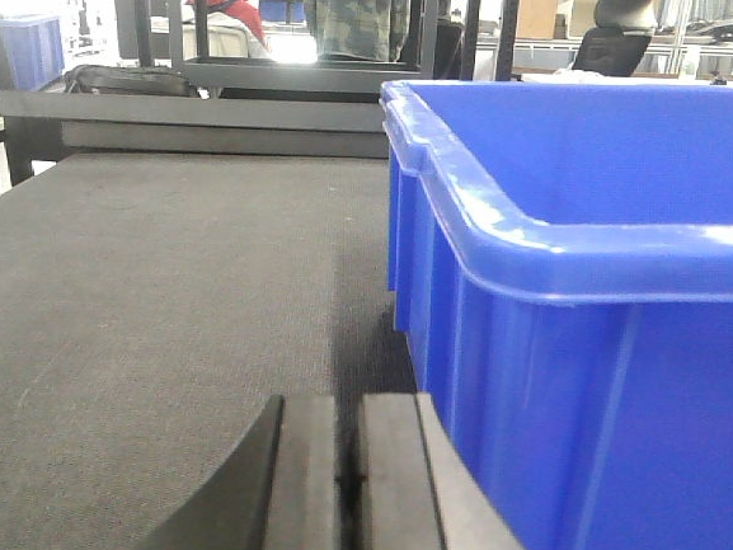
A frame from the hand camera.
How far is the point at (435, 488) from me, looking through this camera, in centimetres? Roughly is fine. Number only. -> 8
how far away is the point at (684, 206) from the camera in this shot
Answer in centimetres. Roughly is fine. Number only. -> 51
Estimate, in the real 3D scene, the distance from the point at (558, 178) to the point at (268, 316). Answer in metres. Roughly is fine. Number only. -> 0.25
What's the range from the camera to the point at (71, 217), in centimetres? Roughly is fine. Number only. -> 69
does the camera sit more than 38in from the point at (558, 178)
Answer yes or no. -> no
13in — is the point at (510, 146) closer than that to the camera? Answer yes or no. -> no
